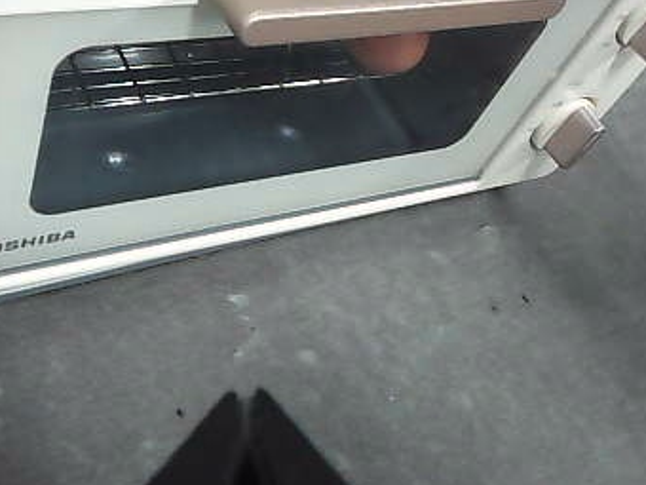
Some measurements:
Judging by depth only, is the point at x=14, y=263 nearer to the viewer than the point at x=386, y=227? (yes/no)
yes

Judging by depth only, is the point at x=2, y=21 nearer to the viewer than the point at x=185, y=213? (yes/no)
yes

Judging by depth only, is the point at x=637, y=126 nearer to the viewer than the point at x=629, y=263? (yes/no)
no

